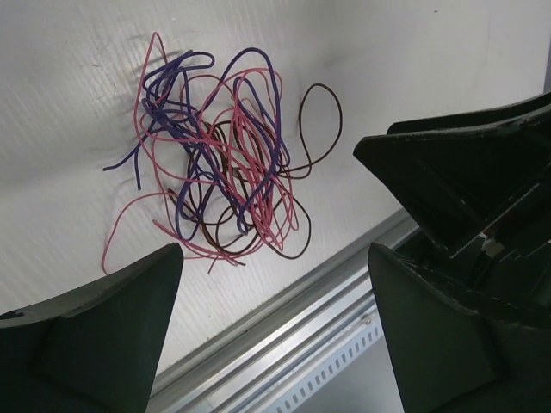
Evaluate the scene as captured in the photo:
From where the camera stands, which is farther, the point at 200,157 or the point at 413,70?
the point at 413,70

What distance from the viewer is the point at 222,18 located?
0.214m

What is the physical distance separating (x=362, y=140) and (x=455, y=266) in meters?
0.261

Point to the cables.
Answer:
(224, 155)

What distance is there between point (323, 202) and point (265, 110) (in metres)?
0.103

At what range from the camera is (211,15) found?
0.210 m

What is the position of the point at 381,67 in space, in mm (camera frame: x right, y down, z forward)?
(101, -129, 289)

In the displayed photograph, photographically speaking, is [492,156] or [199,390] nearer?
[492,156]

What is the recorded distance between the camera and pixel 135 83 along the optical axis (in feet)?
0.661

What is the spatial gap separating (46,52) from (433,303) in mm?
213

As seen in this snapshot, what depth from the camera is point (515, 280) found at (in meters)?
0.317

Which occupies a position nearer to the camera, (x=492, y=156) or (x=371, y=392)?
(x=492, y=156)

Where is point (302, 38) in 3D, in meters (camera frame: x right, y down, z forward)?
(0.027, -0.130, 0.245)

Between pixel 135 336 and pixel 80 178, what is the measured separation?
138 mm

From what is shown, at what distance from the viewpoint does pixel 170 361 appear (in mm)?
282

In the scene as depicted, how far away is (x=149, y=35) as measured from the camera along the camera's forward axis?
197 mm

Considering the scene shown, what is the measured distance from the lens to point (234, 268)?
11.10 inches

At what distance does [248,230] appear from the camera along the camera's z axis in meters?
0.272
